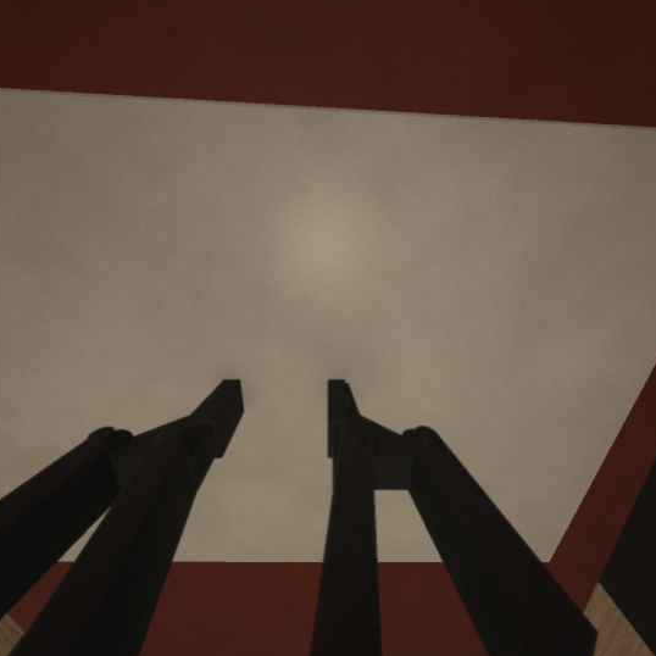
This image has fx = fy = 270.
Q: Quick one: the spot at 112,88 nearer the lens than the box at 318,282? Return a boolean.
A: False
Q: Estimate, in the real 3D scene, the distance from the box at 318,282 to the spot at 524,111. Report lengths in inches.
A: The distance is about 5.5 in.
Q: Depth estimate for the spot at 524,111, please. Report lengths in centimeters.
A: The spot at 524,111 sits about 12.6 cm away.
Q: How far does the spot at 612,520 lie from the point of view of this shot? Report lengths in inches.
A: It's about 9.0 in away.
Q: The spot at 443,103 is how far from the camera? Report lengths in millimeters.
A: Maybe 125 mm.
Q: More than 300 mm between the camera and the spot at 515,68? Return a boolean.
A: False
